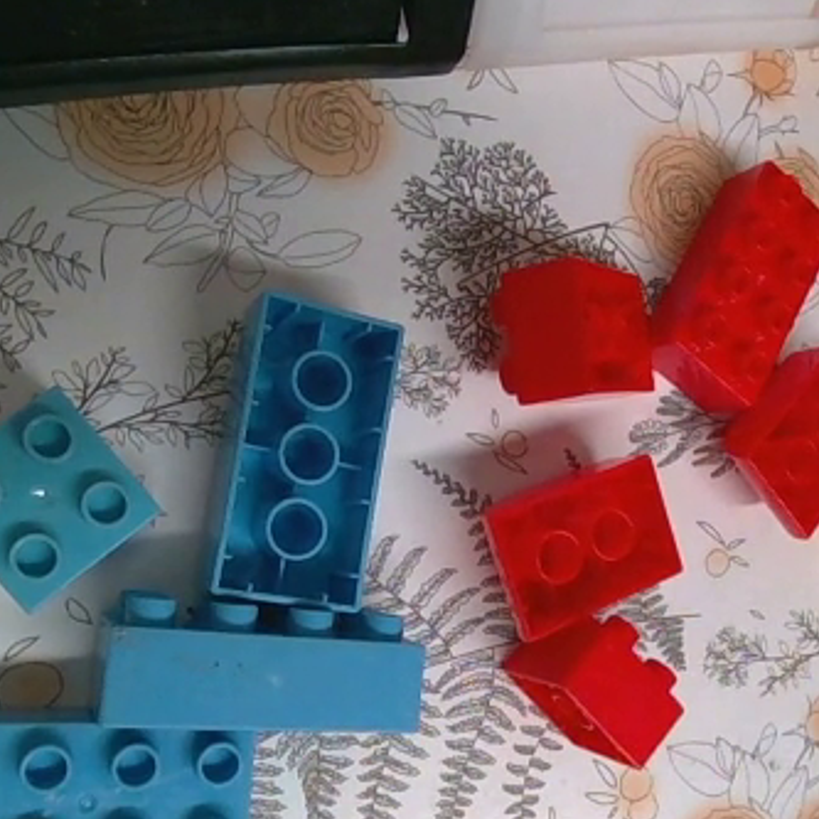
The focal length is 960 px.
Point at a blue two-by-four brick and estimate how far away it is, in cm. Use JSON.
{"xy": [316, 367], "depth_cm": 20.9}
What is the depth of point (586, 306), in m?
0.23
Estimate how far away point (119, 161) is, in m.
0.21
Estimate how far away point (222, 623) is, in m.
0.19
